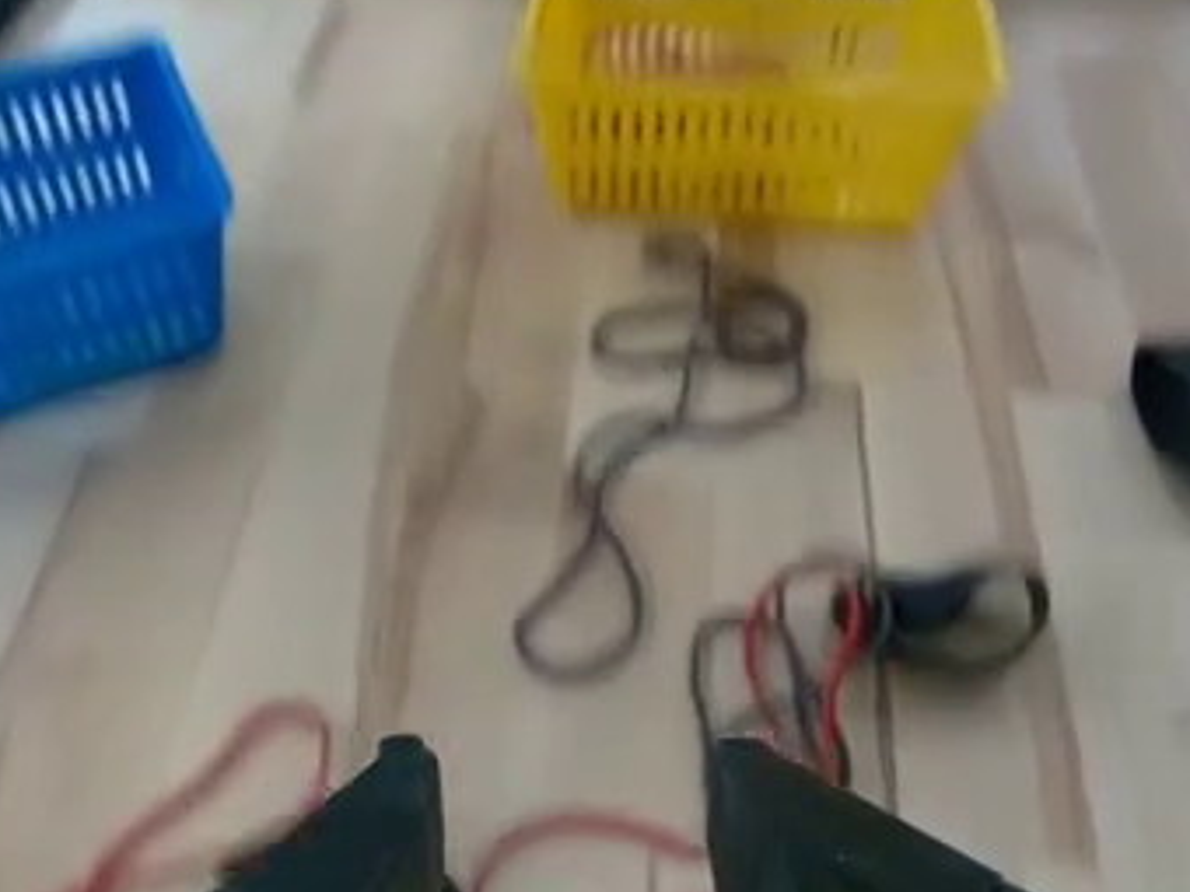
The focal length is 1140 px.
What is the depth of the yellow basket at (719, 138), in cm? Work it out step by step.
Actual size ~ 14.3 cm
Edges: (530, 87), (999, 87)
Size in pixels = 999 - 530 = 469 px
Distance = focal length * actual size / size in pixels = 1140 * 14.3 / 469 = 34.8 cm
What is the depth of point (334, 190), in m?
0.42
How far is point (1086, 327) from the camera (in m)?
0.36
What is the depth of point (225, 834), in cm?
26.8
